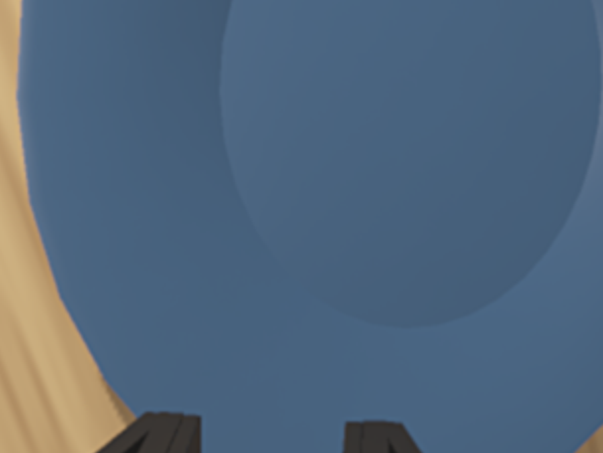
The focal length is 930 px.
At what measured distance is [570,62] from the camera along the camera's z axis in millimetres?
255

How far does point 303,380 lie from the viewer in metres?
0.215

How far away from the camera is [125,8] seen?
0.585 feet

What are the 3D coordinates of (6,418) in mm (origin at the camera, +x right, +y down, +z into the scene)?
(-58, 38, 192)

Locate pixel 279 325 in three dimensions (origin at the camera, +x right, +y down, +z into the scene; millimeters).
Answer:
(-5, 22, 212)

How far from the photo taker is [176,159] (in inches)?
7.57

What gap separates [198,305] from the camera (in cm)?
19.7

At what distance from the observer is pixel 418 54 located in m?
0.227

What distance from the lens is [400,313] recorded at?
0.772ft

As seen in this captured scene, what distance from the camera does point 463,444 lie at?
0.786ft
